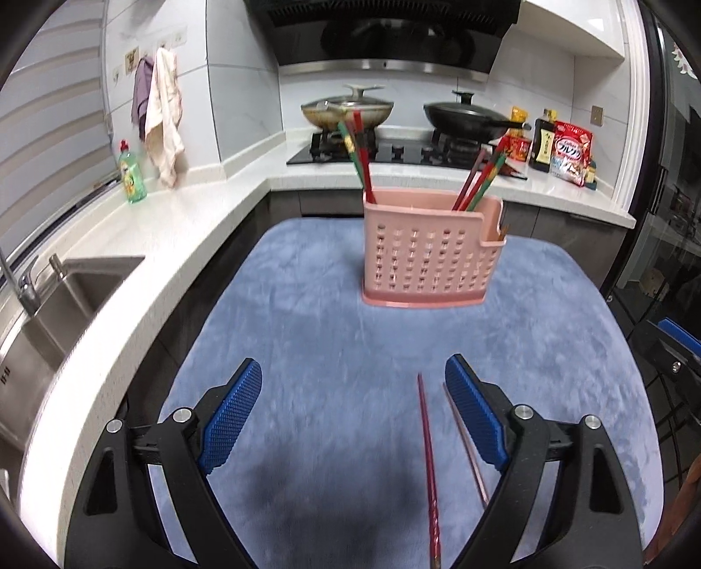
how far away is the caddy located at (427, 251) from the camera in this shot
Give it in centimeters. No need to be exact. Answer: Somewhere near 31 cm.
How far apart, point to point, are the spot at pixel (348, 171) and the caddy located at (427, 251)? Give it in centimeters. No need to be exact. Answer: They're about 44 cm apart.
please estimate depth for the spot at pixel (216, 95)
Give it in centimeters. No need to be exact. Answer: It's about 54 cm away.
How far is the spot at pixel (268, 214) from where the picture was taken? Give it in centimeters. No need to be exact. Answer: It's 72 cm away.
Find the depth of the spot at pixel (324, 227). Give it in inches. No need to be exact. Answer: Its depth is about 21 in.
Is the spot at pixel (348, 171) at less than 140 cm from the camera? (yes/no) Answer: yes
